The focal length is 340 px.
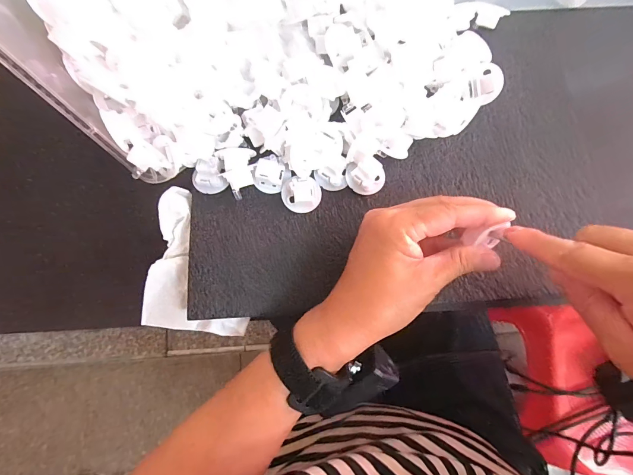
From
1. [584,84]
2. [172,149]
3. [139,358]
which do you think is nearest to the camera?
[172,149]

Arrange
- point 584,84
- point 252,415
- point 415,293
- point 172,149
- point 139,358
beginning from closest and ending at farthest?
point 415,293, point 252,415, point 172,149, point 584,84, point 139,358

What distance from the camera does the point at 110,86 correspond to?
0.811 ft

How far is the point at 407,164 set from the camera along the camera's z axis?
0.290 meters

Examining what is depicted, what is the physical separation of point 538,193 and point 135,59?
340 mm

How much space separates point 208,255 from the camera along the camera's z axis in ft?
0.887

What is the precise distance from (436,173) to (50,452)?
1.217 meters

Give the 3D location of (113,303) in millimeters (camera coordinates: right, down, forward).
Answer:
(-245, 80, 408)

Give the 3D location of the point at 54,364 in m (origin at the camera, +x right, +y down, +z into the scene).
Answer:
(-0.778, 0.377, 1.005)

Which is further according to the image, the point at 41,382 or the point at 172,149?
the point at 41,382

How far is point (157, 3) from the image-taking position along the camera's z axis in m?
0.269

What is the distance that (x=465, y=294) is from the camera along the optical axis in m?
0.267

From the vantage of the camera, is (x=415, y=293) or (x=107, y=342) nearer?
(x=415, y=293)

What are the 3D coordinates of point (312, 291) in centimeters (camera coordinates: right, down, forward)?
(-0.3, 4.3, 27.0)

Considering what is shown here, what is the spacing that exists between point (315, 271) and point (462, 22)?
26.8cm

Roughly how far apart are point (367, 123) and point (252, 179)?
0.103 meters

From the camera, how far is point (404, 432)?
1.102ft

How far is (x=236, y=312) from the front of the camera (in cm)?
25.9

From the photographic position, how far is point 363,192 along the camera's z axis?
28.5cm

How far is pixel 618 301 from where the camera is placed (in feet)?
0.561

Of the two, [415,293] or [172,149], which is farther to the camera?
[172,149]

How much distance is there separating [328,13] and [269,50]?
5.9 centimetres

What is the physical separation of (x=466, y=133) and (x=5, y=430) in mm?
1363
